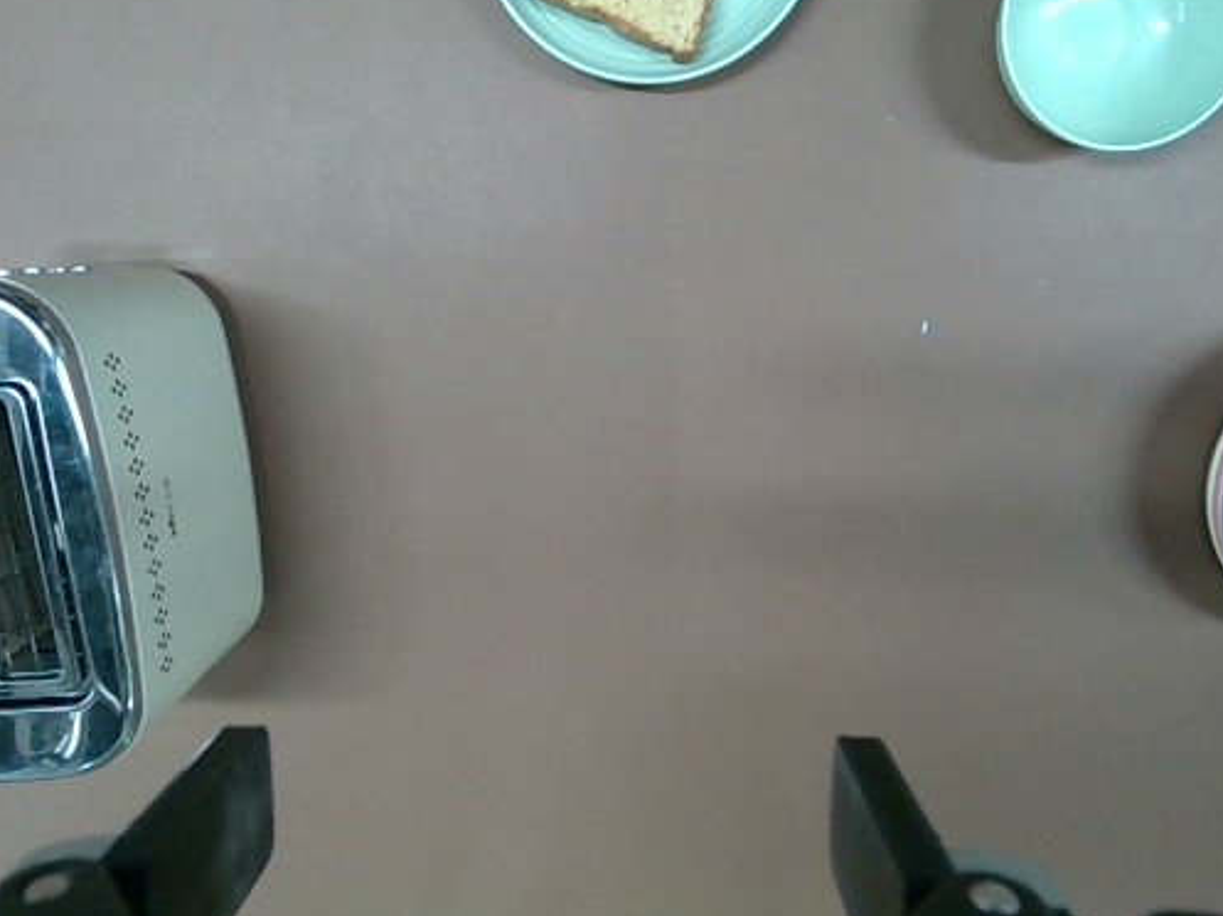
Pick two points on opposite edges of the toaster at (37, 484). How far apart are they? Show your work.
True size ≈ 25.5 cm
Edge pixels: (13, 270), (70, 774)
Apparent size = √((70 − 13)² + (774 − 270)²) = 507 px
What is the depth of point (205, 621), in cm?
53.9
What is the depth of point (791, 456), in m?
0.60
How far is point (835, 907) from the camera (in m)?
0.66
